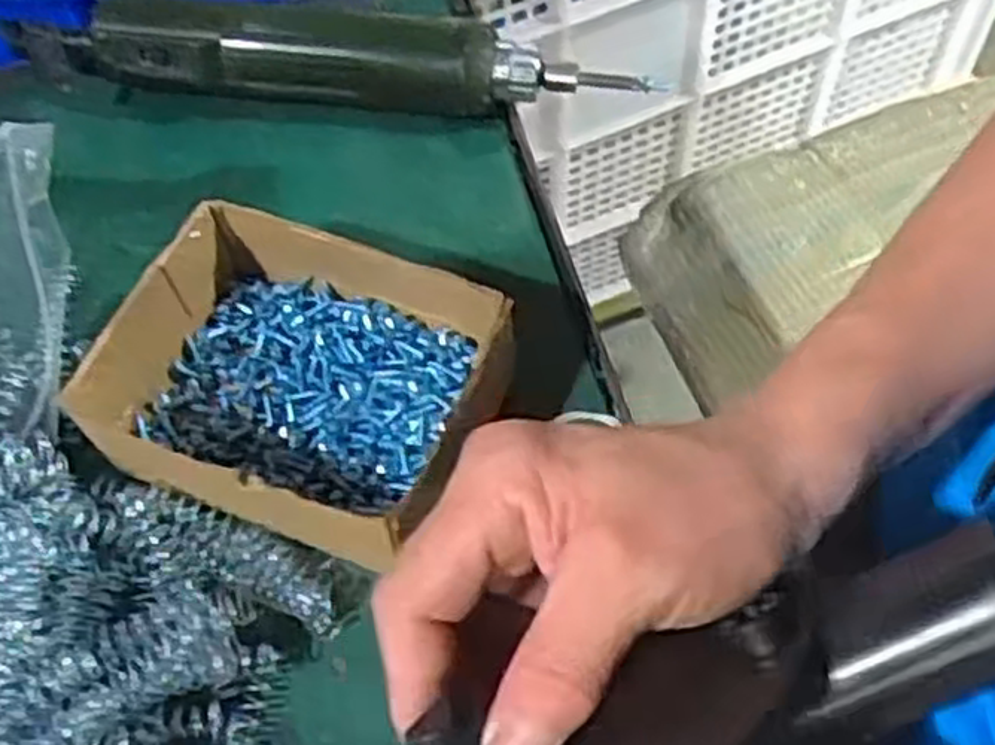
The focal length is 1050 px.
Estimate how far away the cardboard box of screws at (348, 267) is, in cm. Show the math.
Opposite edges: (138, 278), (496, 418)
Physical size ≈ 13.5 cm
Apparent size = √((496 − 138)² + (418 − 278)²) = 384 px
Distance = focal length × physical size ÷ apparent size = 1050 × 13.5 ÷ 384 = 36.9 cm
